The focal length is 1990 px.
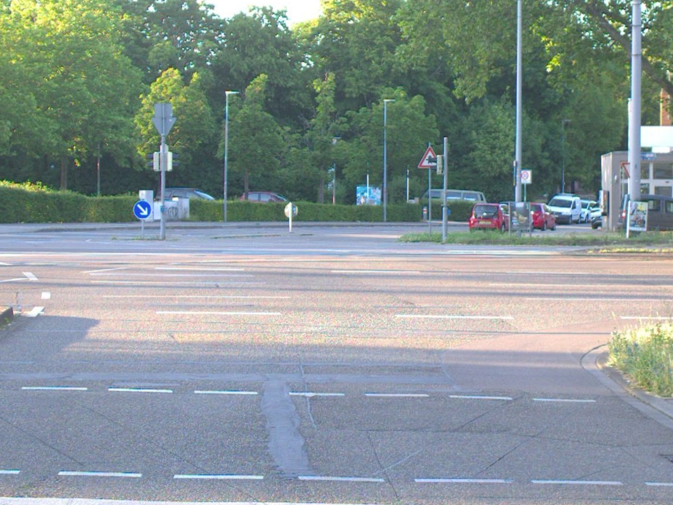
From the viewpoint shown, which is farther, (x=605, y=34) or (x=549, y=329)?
(x=605, y=34)

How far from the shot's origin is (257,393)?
53.0 ft

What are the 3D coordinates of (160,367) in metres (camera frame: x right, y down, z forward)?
(-1.58, 1.02, 17.87)

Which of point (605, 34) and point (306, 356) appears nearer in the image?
point (306, 356)

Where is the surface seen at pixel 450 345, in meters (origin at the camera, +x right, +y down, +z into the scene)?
(1.21, 0.98, 21.11)

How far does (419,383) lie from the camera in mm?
17101

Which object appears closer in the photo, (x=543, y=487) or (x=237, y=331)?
(x=543, y=487)

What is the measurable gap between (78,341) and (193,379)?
13.1 ft

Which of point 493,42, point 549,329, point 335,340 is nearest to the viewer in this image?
point 335,340

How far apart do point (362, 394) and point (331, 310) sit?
960 cm

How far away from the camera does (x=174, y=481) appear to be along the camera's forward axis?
11408 mm

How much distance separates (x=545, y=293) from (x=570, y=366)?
33.8ft

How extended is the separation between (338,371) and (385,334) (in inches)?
182

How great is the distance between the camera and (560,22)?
73.1 m

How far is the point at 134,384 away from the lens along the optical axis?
16.4 m

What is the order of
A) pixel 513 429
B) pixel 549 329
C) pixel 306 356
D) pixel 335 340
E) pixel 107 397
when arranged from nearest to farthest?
pixel 513 429 → pixel 107 397 → pixel 306 356 → pixel 335 340 → pixel 549 329

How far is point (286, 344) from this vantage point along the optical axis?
21.0 meters

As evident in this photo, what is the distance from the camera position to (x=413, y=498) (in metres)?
11.0

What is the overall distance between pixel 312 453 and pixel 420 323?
39.2 ft

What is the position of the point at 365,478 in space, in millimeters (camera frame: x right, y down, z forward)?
(171, 1307, 11636)

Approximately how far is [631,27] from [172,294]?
44.7 meters

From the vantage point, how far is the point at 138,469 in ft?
38.4

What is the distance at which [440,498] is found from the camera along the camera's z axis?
10.8m
